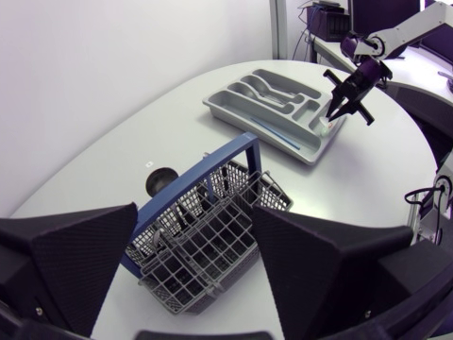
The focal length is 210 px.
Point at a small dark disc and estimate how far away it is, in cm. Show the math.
Location: (161, 177)
Edges: (145, 190), (172, 168)
Size in the image = √((172 − 145)² + (190 − 168)²) = 35 px
Real size ≈ 4.1 cm
Distance from the camera = focal length × real size ÷ size in the image = 210 × 4.1 ÷ 35 = 24.6 cm
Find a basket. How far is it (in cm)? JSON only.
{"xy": [212, 212], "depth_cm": 28.0}
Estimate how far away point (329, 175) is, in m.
0.421
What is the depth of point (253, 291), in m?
0.296
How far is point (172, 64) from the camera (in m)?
0.790
